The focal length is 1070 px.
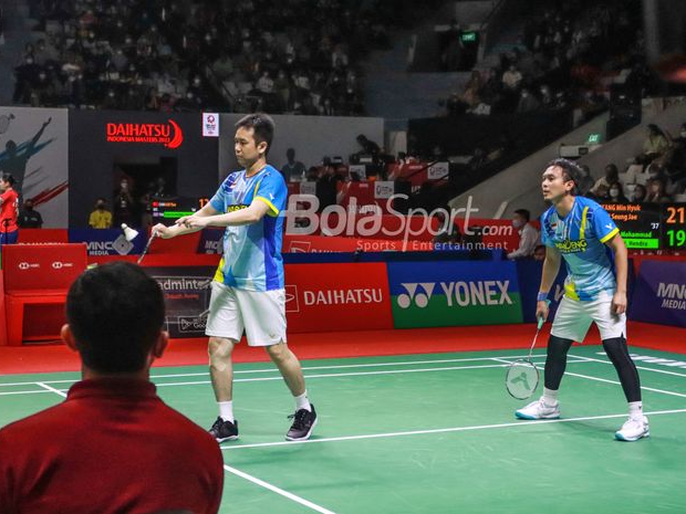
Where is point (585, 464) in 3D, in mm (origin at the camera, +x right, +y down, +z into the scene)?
(1543, 1322, 6831)

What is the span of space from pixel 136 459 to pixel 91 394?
17 cm

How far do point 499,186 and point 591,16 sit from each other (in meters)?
5.33

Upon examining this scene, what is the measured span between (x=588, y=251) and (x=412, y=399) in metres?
2.25

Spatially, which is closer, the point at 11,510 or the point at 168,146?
the point at 11,510

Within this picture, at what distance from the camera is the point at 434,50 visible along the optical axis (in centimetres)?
3273

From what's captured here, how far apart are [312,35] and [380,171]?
6.36 metres

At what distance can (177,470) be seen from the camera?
2.23 meters

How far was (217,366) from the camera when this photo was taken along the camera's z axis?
723 cm

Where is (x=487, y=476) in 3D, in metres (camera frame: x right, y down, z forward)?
(0.87, 1.33, 6.48)

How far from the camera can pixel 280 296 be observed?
7.28 m

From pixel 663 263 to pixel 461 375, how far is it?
5.75 meters

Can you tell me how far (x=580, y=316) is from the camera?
7972 mm

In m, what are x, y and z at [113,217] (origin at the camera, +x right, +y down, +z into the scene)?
(-5.65, -0.98, 26.41)

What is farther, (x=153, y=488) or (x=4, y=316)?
(x=4, y=316)

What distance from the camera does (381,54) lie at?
3326cm

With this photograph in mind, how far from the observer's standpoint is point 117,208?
25182 millimetres

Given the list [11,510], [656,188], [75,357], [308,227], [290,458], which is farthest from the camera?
[308,227]

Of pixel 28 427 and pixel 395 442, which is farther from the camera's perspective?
pixel 395 442

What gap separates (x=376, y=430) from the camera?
7876 millimetres

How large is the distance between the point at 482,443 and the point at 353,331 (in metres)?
6.62

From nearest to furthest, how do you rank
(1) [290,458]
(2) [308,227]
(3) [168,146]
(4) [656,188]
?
(1) [290,458]
(4) [656,188]
(2) [308,227]
(3) [168,146]

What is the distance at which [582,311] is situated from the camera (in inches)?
312
